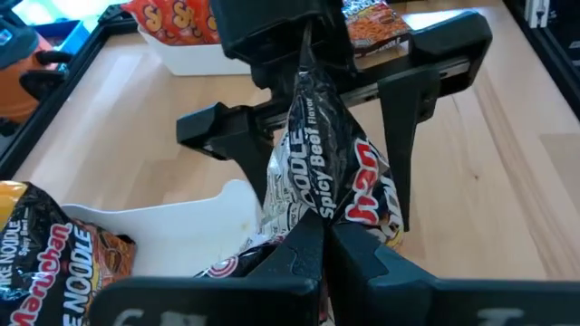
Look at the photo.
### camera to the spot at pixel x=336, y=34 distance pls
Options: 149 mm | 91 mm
149 mm

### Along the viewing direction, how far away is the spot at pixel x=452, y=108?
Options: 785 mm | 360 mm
360 mm

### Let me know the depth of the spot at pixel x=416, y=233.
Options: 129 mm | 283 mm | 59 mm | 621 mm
283 mm

